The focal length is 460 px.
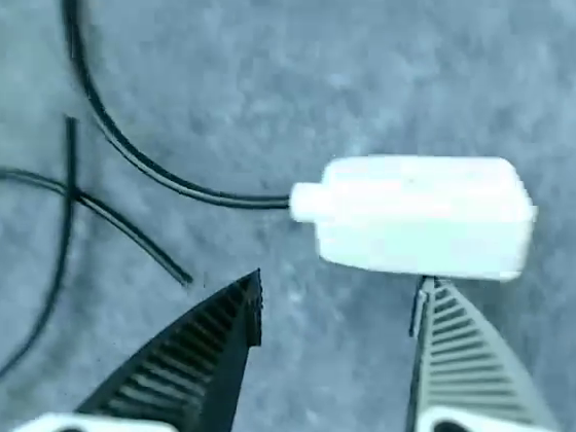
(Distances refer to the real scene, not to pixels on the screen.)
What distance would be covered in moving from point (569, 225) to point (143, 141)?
12.8 centimetres

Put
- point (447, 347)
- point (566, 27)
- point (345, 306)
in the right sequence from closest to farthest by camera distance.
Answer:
point (447, 347) < point (566, 27) < point (345, 306)

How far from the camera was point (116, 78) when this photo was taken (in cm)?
14.1

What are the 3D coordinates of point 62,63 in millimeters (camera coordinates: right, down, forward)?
(-69, -46, 142)

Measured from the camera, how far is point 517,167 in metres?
0.131

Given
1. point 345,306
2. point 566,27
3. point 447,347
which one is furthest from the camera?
point 345,306

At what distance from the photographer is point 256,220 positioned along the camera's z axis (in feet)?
0.477

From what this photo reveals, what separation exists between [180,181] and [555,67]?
109 millimetres

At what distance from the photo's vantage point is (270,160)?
0.141 meters

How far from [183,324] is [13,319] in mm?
97

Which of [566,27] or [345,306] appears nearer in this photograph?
[566,27]

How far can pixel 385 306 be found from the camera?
0.477 ft

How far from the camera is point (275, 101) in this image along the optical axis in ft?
0.448

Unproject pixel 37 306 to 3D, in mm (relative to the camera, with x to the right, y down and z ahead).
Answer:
(-88, 31, 162)

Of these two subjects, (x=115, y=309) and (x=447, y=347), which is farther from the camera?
(x=115, y=309)

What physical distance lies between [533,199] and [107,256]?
0.435 ft

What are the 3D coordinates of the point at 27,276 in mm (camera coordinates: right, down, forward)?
(-90, 21, 160)

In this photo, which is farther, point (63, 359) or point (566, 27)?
point (63, 359)

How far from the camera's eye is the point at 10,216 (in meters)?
0.156

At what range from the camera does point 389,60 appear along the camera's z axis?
0.130m

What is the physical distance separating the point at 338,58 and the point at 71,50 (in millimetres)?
79

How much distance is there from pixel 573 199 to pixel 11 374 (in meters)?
0.196

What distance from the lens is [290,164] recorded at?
140 mm
